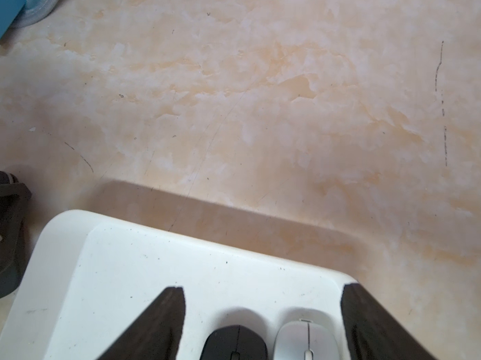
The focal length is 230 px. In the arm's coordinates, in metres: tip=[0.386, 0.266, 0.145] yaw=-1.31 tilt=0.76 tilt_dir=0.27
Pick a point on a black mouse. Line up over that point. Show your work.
Black mouse: pixel (233, 356)
Spot straight below the gripper: (260, 273)
Error right in the picture ≈ -0.020 m
Error up in the picture ≈ -0.055 m
Picture right, in the arm's axes = (cos(yaw), sin(yaw)) = (cos(-1.31), sin(-1.31)) = (0.258, -0.966)
Picture up, in the arm's axes = (-sin(yaw), cos(yaw)) = (0.966, 0.258)
Move = error right × picture right + error up × picture up = -0.020 × (0.258, -0.966) + (-0.055) × (0.966, 0.258) = (-0.058, 0.005) m
Goal = tip + move = (0.386, 0.266) + (-0.058, 0.005) = (0.328, 0.271) m
Length of the move = √((-0.058)² + 0.005²) = 0.058 m
Lined up before moving (within 0.02 m)? 0.058 ≥ 0.02, so no
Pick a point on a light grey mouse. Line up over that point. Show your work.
Light grey mouse: pixel (306, 354)
Spot straight below the gripper: (260, 273)
Error right in the picture ≈ 0.038 m
Error up in the picture ≈ -0.055 m
Picture right, in the arm's axes = (cos(yaw), sin(yaw)) = (cos(-1.31), sin(-1.31)) = (0.258, -0.966)
Picture up, in the arm's axes = (-sin(yaw), cos(yaw)) = (0.966, 0.258)
Move = error right × picture right + error up × picture up = 0.038 × (0.258, -0.966) + (-0.055) × (0.966, 0.258) = (-0.043, -0.051) m
Goal = tip + move = (0.386, 0.266) + (-0.043, -0.051) = (0.343, 0.215) m
Length of the move = √((-0.043)² + (-0.051)²) = 0.067 m
Lined up before moving (within 0.02 m)? 0.067 ≥ 0.02, so no
